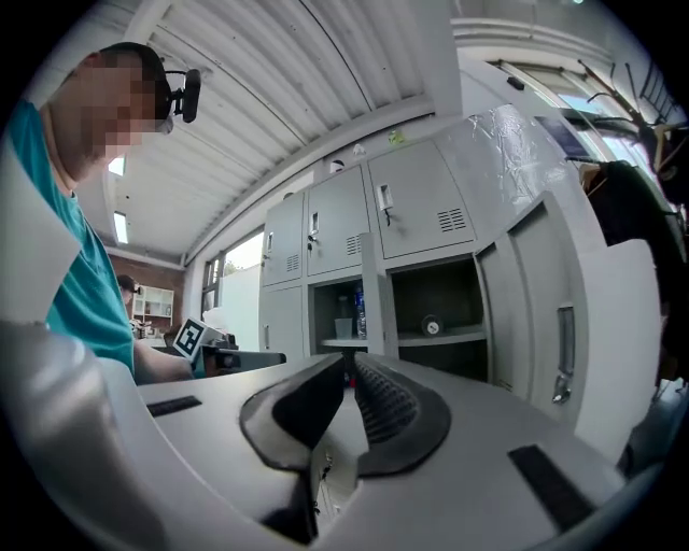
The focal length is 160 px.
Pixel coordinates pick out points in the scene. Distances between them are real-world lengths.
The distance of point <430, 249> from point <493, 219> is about 20cm.
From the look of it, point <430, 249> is 41cm from the camera.
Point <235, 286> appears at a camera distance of 245cm.
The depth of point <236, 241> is 264cm.
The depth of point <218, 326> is 133cm.
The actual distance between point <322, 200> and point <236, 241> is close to 279cm.
